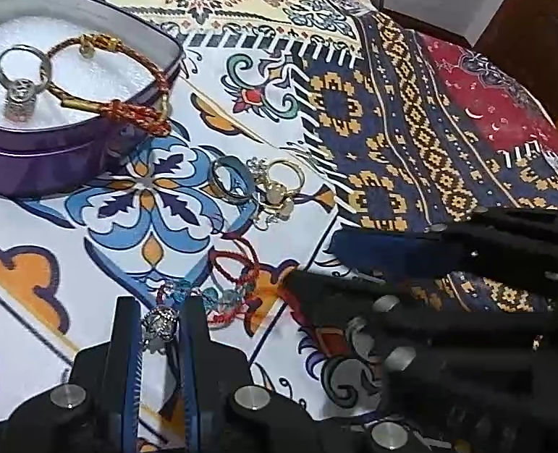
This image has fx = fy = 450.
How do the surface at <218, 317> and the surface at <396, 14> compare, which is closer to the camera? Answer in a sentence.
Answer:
Between the surface at <218, 317> and the surface at <396, 14>, the lens is nearest to the surface at <218, 317>.
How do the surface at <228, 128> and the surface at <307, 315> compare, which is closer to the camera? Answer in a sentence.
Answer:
Between the surface at <228, 128> and the surface at <307, 315>, the lens is nearest to the surface at <307, 315>.
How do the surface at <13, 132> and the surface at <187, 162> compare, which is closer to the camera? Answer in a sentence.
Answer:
Between the surface at <13, 132> and the surface at <187, 162>, the lens is nearest to the surface at <13, 132>.
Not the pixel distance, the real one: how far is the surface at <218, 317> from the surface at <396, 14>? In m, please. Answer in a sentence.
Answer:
A string stretched from the surface at <218, 317> to the surface at <396, 14> would measure 2.103 m.
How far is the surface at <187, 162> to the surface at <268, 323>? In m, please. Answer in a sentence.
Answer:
The straight-line distance between the surface at <187, 162> and the surface at <268, 323> is 0.077 m.
